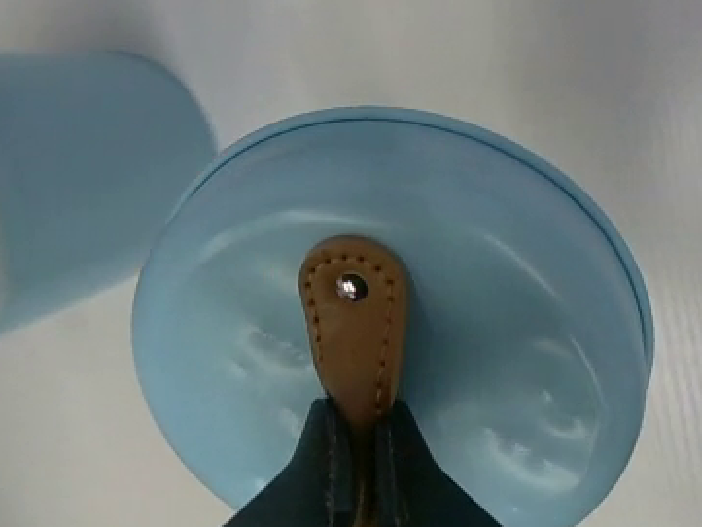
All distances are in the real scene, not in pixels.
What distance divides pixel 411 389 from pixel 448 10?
21.0cm

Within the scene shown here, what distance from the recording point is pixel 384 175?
0.133 meters

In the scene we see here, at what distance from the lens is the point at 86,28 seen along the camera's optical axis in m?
0.363

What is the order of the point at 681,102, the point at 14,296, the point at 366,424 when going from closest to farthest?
the point at 366,424
the point at 14,296
the point at 681,102

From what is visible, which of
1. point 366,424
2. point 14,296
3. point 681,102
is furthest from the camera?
point 681,102

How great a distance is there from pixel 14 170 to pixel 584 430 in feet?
0.630

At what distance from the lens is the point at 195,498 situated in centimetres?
40.9

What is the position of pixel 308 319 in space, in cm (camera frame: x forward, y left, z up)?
(13.6, 0.8, -1.0)

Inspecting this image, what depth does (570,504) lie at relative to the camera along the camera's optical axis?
146 millimetres

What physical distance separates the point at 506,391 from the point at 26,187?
0.579ft

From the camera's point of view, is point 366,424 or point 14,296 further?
point 14,296

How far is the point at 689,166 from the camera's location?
29.4 cm

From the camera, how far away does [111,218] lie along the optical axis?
29.1 cm

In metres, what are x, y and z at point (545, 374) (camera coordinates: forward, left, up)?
(0.138, -0.036, -0.020)

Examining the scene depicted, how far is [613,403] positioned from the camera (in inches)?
5.42

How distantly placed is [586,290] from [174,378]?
84 mm

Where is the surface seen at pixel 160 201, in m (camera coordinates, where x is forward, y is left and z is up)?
(0.325, 0.080, 0.026)

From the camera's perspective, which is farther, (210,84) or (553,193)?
(210,84)

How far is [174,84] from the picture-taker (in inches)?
13.92

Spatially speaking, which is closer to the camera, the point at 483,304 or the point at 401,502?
the point at 401,502

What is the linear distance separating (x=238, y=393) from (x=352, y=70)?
205 mm

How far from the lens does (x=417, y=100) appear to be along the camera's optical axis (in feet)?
1.056

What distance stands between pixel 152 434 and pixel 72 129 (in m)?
0.191
